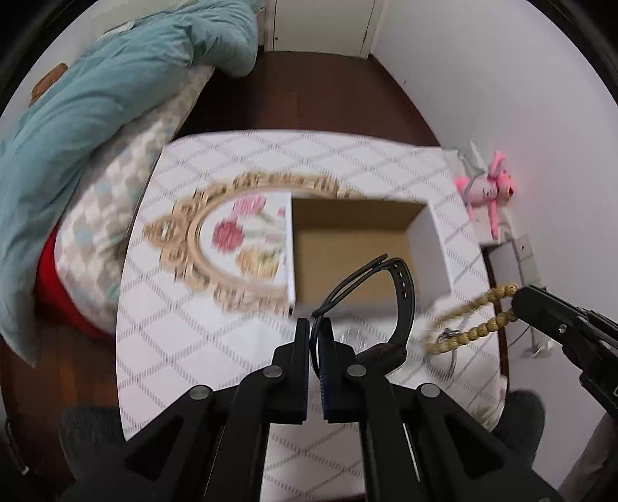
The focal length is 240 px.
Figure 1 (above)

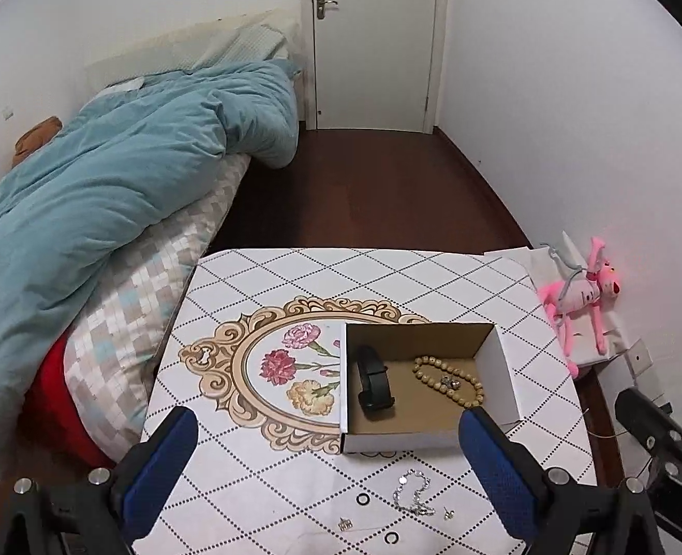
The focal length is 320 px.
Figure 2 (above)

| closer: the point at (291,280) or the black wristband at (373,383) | the black wristband at (373,383) |
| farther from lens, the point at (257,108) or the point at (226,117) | the point at (257,108) |
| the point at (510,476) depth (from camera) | 6.6 centimetres |
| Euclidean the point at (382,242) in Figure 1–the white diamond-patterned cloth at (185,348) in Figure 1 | 28.8 centimetres |
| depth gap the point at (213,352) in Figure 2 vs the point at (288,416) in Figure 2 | 5.3 centimetres |
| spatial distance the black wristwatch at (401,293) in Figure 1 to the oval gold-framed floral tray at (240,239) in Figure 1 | 21.9 centimetres |
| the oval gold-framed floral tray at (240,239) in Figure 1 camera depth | 29.5 centimetres |
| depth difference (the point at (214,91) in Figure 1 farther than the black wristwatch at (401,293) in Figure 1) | 96.0 centimetres |
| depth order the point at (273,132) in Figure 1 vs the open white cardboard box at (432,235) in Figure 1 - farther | the point at (273,132) in Figure 1 |
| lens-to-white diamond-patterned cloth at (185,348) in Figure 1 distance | 23.8 centimetres |
